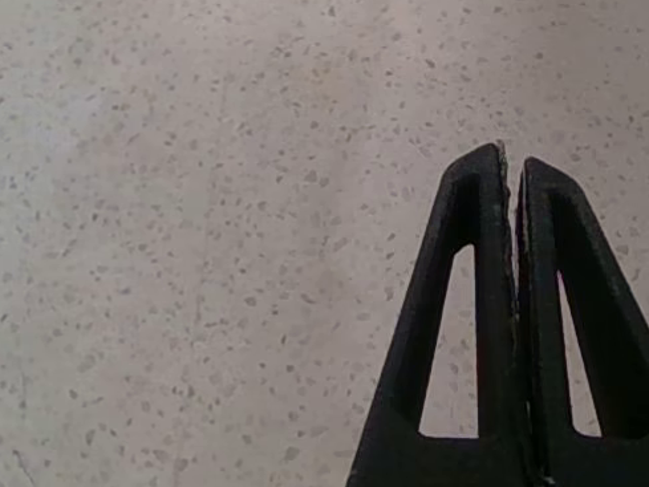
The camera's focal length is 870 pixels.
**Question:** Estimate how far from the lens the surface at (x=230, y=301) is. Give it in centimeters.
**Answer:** 30.5

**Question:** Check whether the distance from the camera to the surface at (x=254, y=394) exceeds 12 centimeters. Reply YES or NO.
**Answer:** YES.

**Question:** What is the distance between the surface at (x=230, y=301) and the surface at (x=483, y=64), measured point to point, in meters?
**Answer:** 0.134

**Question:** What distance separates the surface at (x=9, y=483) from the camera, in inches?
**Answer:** 11.4

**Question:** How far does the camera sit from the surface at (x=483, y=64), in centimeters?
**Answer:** 33.3

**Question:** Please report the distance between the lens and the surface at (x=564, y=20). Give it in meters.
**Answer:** 0.337

